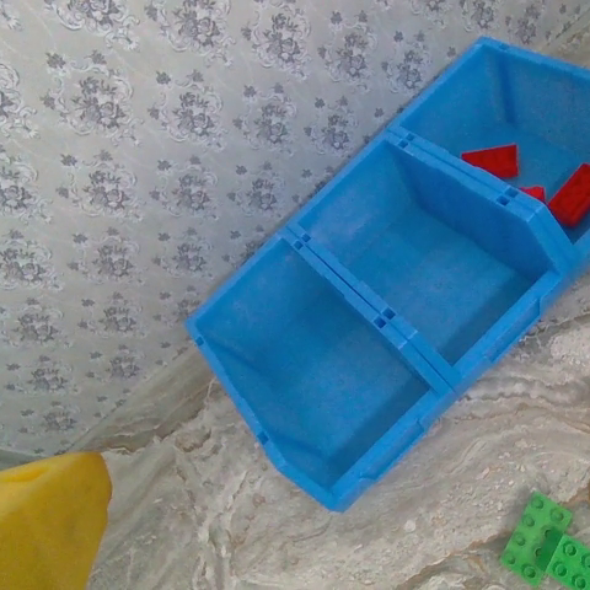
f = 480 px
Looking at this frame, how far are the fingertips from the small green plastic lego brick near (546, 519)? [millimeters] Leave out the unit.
361
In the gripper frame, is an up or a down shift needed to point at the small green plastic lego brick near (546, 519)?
down
